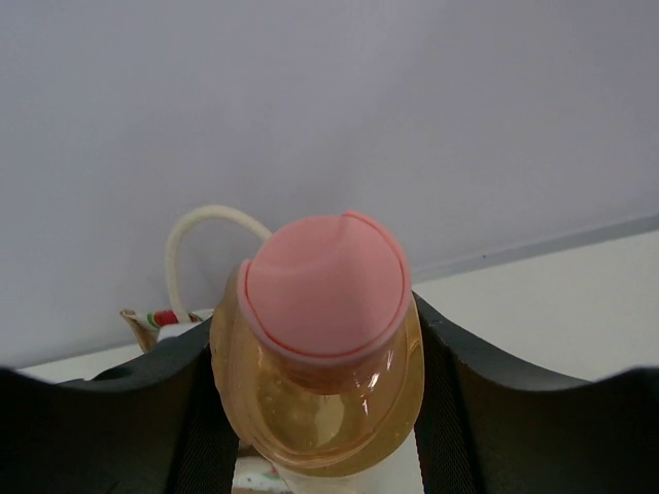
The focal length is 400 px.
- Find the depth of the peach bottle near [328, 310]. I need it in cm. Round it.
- 7cm
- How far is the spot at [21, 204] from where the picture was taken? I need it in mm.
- 313mm
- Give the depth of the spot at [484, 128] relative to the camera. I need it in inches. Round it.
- 14in
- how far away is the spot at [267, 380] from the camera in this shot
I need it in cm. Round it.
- 8cm
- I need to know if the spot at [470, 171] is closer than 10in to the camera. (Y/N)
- N
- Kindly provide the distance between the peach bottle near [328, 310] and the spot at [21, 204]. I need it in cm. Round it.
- 35cm
